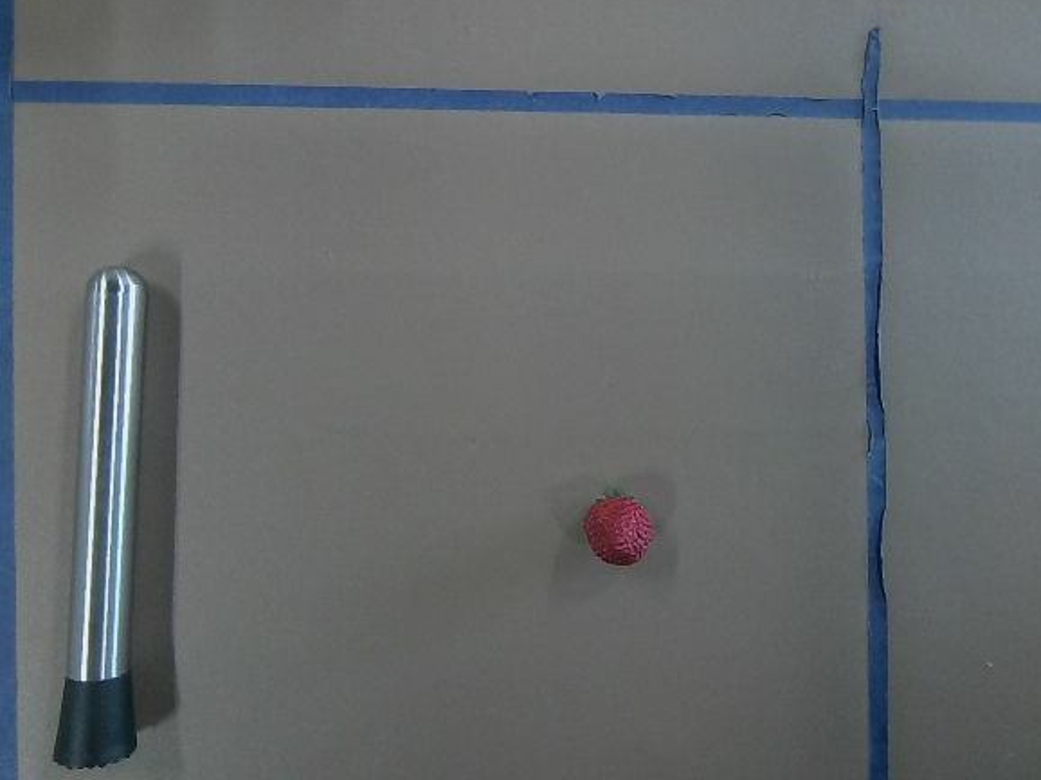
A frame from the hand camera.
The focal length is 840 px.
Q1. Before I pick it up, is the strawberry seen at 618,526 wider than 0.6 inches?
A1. Yep.

